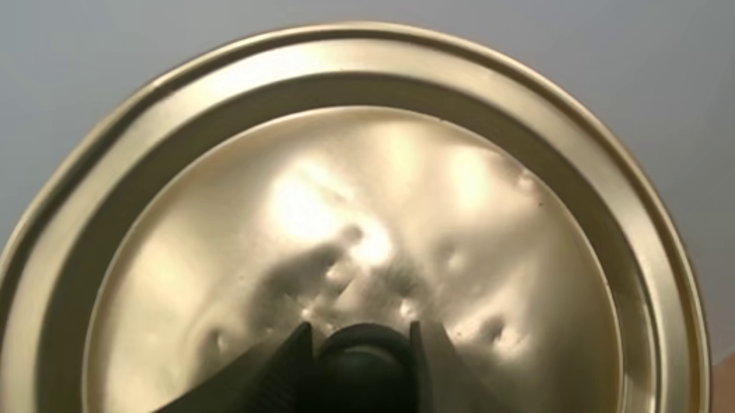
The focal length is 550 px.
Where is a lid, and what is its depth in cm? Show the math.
Pixel: (333, 177)
Edges: (12, 235), (695, 286)
Span in pixels = √((695 − 12)² + (286 − 235)²) = 685 px
Real span ≈ 16.0 cm
Depth = focal length × real span ÷ span in pixels = 550 × 16.0 ÷ 685 = 12.8 cm
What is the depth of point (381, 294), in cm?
14.1
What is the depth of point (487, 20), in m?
0.345
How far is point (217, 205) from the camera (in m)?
0.140
